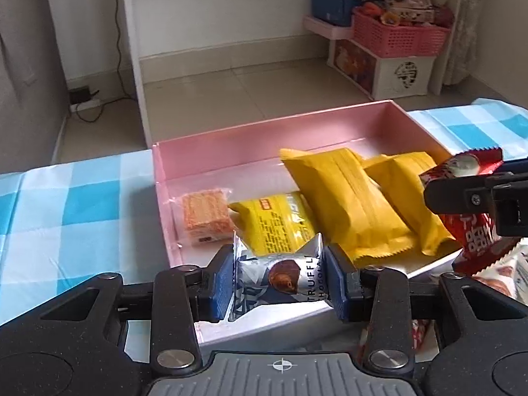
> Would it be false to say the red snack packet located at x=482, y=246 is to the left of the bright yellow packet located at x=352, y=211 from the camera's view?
Yes
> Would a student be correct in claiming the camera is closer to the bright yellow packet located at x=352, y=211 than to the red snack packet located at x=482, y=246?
No
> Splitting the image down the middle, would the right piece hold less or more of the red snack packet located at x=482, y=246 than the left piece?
More
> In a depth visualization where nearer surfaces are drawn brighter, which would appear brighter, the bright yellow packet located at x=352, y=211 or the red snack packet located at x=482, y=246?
The red snack packet
